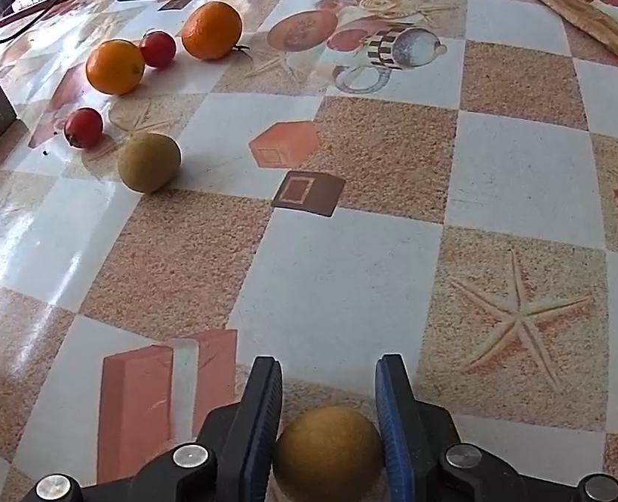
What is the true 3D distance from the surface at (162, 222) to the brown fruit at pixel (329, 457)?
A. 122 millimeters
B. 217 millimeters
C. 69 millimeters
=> A
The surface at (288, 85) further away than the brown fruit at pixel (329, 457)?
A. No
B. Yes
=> B
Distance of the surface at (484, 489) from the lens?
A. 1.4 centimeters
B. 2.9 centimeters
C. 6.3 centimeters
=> C
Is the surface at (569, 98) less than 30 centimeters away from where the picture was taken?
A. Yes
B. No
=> A
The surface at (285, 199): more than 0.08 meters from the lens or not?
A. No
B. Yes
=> B
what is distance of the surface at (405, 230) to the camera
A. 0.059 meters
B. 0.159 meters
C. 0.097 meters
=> B
